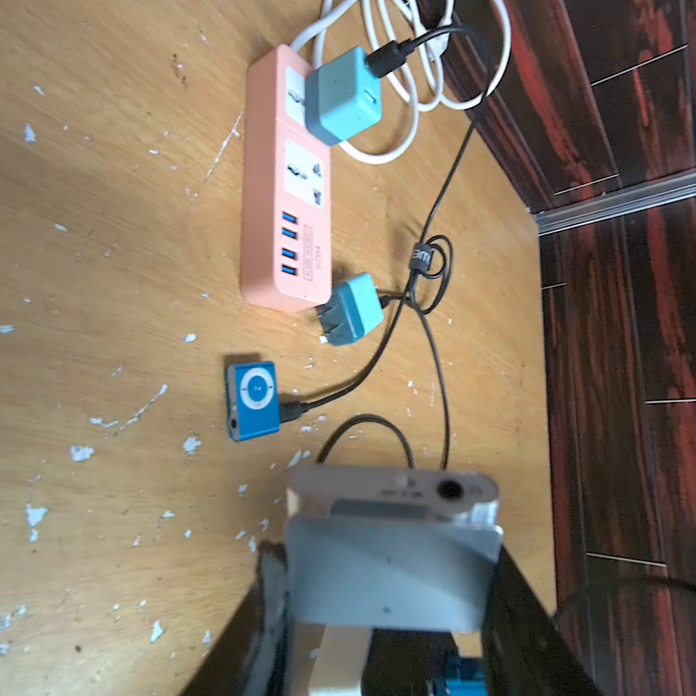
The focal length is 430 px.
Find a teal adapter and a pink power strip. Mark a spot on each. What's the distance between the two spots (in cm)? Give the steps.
Teal adapter: at (342, 84), depth ~ 26.8 cm
Pink power strip: at (287, 157), depth ~ 26.6 cm
Gap across the image ~ 5.6 cm
Depth gap = 26.8 - 26.6 = 0.2 cm
Total distance = sqrt(gap across the image**2 + depth gap**2) = sqrt(5.6**2 + 0.2**2) = 5.6 cm
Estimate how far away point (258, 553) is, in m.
0.248
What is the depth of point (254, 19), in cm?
29.9
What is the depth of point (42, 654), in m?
0.165
